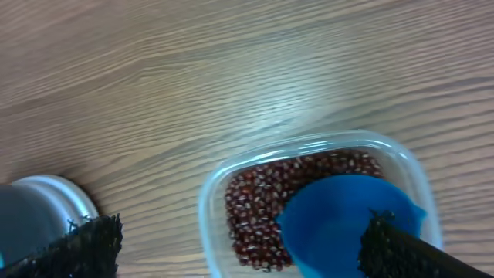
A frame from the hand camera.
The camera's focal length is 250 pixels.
Along the tool axis, the blue scoop near <326, 215> sits beyond the tool tip by 6 cm.
With respect to the gripper tips, the lateral displacement of the blue scoop near <326, 215> is 6 cm right.
The approach-axis offset between the TCP and the bowl near <404, 173> is 7 cm.
The left-right offset of the bowl near <404, 173> with respect to the end effector is 11 cm right.
